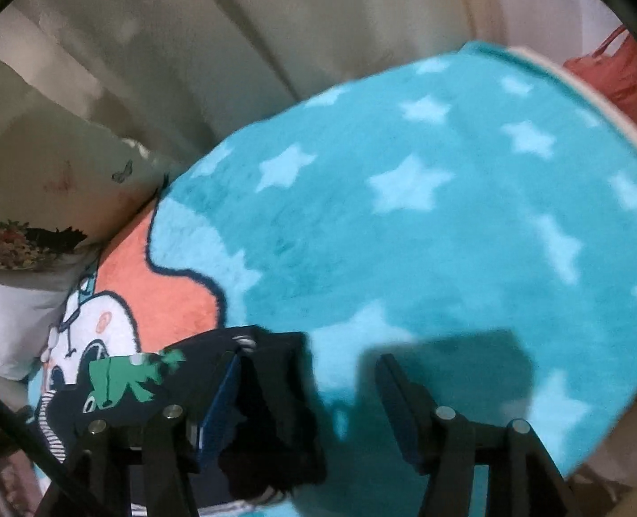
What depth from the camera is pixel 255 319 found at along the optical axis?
187mm

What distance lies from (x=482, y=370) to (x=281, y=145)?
0.250 meters

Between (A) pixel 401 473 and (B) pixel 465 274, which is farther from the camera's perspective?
(B) pixel 465 274

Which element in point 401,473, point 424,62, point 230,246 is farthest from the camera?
point 424,62

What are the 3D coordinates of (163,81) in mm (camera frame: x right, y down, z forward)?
(-171, -207, 227)

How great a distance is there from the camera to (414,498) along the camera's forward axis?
0.094m

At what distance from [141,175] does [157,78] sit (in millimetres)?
122

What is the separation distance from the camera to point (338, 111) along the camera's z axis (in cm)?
25.6

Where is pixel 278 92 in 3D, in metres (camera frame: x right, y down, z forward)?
(-0.047, -0.208, 0.294)

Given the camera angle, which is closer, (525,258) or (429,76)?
(525,258)

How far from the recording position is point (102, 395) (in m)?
0.183

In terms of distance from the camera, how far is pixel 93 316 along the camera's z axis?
0.258m

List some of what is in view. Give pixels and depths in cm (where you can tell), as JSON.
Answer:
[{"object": "pants", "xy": [133, 393]}, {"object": "red bag", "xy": [619, 85]}, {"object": "starred blanket", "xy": [445, 228], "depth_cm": 16.2}]

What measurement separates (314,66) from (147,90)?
0.648 feet

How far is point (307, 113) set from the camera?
0.270 m

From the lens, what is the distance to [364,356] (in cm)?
14.4

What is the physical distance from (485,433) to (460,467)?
21 millimetres

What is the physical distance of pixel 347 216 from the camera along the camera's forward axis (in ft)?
0.633
